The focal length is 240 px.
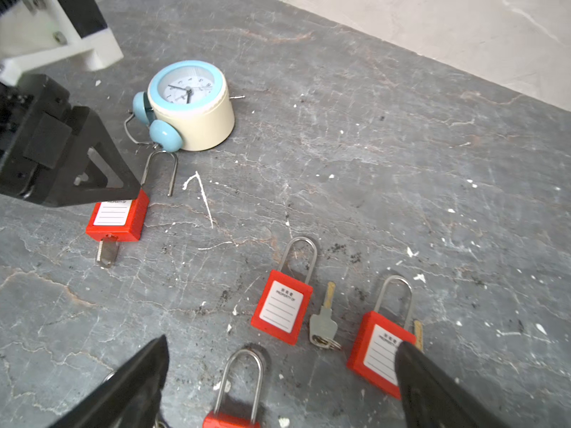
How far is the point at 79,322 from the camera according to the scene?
0.198m

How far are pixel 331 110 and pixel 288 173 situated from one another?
11.7cm

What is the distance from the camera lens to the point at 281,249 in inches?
9.42

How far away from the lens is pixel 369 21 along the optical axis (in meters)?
0.418

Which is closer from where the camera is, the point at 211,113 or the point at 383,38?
the point at 211,113

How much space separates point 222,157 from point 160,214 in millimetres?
90

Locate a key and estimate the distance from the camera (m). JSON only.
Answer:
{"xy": [106, 253], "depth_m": 0.209}

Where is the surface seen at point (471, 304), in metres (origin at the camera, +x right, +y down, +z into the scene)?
(0.175, 0.080, 0.231)

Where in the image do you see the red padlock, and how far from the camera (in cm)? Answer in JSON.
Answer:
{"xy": [117, 218], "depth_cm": 21.7}

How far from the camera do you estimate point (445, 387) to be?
2.69 inches

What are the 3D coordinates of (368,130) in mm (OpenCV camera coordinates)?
(109, -103, 319)

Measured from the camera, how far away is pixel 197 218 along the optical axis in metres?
0.246

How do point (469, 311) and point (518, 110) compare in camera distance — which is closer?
point (469, 311)

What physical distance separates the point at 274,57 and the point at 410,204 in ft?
0.929

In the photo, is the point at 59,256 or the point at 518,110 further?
the point at 518,110

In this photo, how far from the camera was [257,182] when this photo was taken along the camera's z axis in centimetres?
27.1

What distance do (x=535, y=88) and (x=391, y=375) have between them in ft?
1.509

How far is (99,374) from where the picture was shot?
184 millimetres

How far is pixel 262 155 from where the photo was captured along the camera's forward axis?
11.32 inches
